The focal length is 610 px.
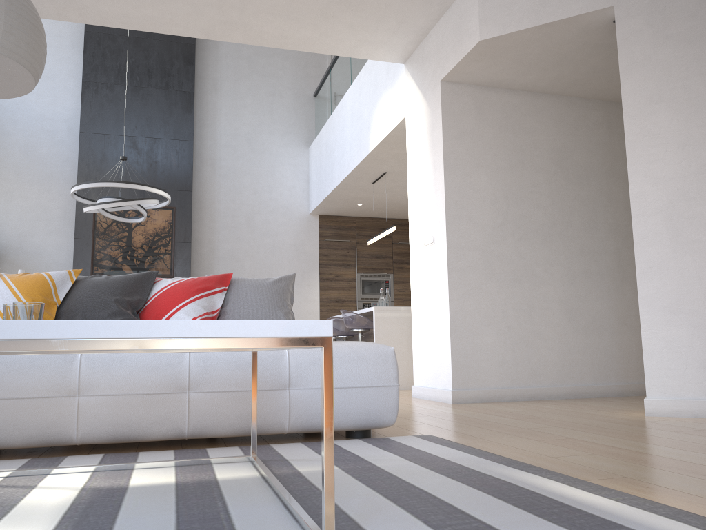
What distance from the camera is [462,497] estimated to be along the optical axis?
156 cm

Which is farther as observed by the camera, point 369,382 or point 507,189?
point 507,189

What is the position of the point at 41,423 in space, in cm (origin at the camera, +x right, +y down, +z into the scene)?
(-118, 60, 231)

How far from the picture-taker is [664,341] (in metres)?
3.47

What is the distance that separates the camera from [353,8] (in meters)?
4.70

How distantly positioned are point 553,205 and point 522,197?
29cm

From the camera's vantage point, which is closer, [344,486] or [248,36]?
[344,486]

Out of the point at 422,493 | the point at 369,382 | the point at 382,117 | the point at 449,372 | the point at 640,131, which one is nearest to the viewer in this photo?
the point at 422,493

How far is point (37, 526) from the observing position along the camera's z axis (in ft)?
4.42

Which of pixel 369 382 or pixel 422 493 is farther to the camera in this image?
pixel 369 382

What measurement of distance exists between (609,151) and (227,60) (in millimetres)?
6228

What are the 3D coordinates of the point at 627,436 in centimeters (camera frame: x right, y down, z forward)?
(120, 75, 267)

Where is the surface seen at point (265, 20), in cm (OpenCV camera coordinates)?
(-69, -194, 485)

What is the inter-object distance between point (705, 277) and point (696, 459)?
1647 mm

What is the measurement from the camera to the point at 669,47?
363cm

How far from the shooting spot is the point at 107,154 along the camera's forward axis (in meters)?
8.36

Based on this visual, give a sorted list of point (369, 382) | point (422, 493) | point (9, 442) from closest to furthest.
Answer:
point (422, 493) → point (9, 442) → point (369, 382)

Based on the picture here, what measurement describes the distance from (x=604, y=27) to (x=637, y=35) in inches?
15.8

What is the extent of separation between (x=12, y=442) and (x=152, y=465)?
0.65 m

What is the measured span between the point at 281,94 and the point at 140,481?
27.6 ft

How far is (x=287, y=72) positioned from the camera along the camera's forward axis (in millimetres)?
9622

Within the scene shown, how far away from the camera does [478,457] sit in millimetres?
2139

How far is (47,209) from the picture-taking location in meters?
8.34
